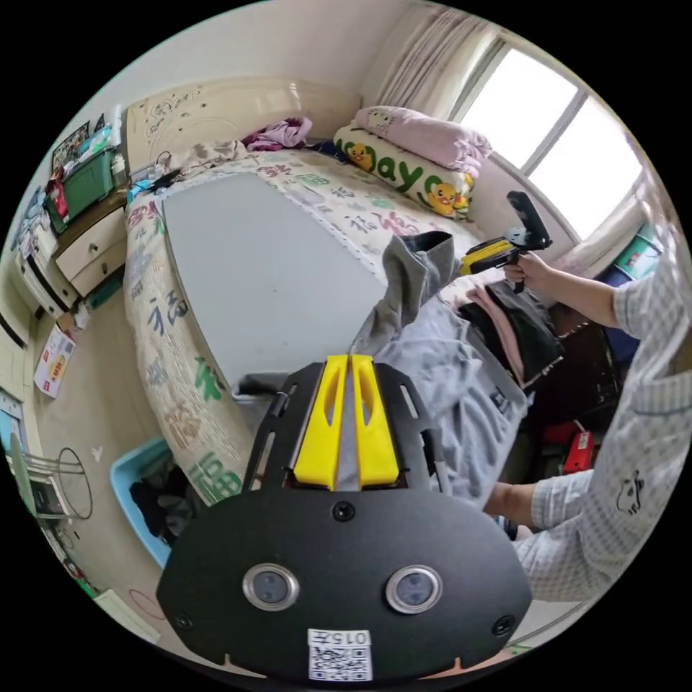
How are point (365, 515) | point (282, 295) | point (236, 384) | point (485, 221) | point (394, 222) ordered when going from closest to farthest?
point (365, 515) < point (236, 384) < point (282, 295) < point (394, 222) < point (485, 221)

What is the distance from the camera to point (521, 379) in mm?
515

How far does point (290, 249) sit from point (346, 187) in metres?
0.64

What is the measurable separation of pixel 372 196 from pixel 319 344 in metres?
0.90

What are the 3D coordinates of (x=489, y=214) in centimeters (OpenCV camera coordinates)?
(110.7, -108.0, 112.4)

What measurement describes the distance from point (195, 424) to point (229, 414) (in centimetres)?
7.3

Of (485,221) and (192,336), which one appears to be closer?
(192,336)

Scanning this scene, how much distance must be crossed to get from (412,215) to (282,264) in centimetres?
80.2

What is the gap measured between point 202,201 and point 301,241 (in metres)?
0.48

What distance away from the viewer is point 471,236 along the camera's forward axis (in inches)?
42.43

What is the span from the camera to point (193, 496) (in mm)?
253

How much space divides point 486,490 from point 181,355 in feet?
2.45

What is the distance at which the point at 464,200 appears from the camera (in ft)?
3.01

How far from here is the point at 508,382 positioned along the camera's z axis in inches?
20.59

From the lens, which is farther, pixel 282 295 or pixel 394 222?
pixel 394 222

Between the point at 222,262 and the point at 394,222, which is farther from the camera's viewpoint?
the point at 394,222

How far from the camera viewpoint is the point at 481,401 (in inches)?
17.95

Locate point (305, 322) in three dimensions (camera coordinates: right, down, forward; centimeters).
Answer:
(-9.1, -6.3, 42.1)

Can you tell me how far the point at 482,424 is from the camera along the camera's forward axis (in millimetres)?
420

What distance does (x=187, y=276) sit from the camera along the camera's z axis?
383 millimetres

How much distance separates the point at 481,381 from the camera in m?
0.51

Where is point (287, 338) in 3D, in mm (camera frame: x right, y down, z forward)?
(-120, -28, 394)

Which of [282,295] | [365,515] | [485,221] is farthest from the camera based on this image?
[485,221]
